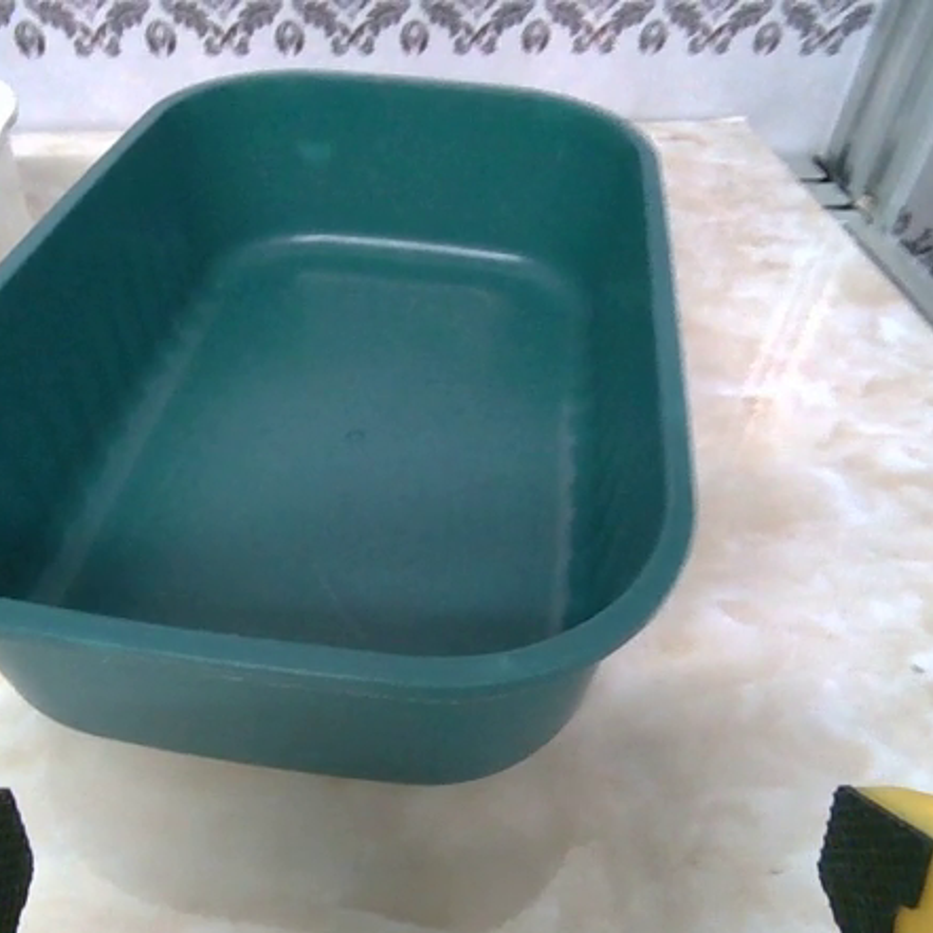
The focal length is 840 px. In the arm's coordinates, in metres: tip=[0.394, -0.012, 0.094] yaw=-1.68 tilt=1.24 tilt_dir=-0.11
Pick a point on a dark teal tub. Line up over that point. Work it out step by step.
Dark teal tub: at (364, 424)
Going straight down, the gripper lands: below the image
Error right in the image ≈ -0.018 m
Error up in the image ≈ 0.166 m
Image right, in the arm's axes = (cos(yaw), sin(yaw)) = (cos(-1.68), sin(-1.68)) = (-0.109, -0.994)
Image up, in the arm's axes = (-sin(yaw), cos(yaw)) = (0.994, -0.109)
Move = error right × image right + error up × image up = -0.018 × (-0.109, -0.994) + 0.166 × (0.994, -0.109) = (0.167, 0.000) m
New position = tip + move = (0.394, -0.012) + (0.167, 0.000) = (0.561, -0.012) m
Distance to move = √(0.167² + 0.000²) = 0.167 m
Already lined up (within 0.02 m)? 0.167 ≥ 0.02, so no
